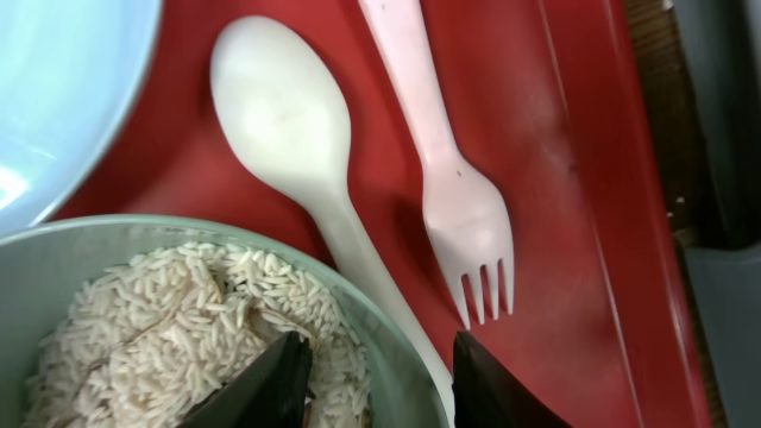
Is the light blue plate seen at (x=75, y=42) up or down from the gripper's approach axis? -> Up.
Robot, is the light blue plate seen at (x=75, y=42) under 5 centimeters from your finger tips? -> No.
